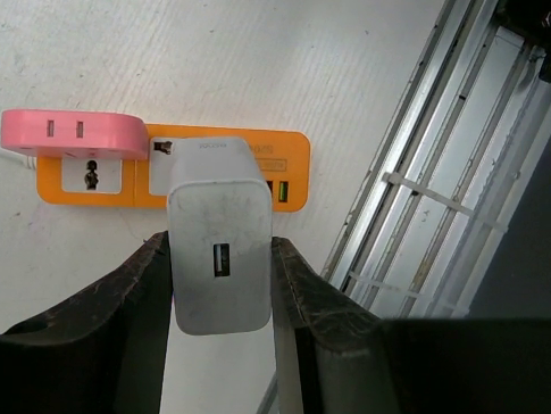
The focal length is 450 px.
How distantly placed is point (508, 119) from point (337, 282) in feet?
0.56

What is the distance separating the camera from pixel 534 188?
1.124 feet

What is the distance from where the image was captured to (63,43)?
0.26 m

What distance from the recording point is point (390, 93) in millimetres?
309

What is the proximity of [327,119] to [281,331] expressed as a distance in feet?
0.71

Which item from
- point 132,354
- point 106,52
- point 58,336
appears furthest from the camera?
point 106,52

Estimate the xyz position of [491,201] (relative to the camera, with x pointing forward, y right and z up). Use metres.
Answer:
(0.336, 0.157, 0.004)

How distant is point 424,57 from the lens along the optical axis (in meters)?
0.31

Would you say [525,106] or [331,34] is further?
[525,106]

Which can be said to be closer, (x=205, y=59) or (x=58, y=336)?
(x=58, y=336)

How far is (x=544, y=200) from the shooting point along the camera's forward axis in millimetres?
346

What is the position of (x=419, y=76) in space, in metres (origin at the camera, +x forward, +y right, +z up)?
(0.313, 0.099, 0.090)

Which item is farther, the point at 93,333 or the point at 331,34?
the point at 331,34

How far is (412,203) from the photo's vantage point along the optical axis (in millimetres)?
329

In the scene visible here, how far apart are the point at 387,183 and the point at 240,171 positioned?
205 mm

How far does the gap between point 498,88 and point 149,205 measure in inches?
10.09

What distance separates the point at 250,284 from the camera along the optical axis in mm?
143

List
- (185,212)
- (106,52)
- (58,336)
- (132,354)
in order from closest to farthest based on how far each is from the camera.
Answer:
(58,336) → (132,354) → (185,212) → (106,52)

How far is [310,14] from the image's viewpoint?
29.1 cm

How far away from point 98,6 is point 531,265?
35.6 centimetres

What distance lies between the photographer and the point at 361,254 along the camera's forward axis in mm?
324

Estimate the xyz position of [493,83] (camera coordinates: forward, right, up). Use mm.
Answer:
(326, 155, 88)

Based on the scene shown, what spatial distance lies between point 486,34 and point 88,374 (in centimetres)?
34.1
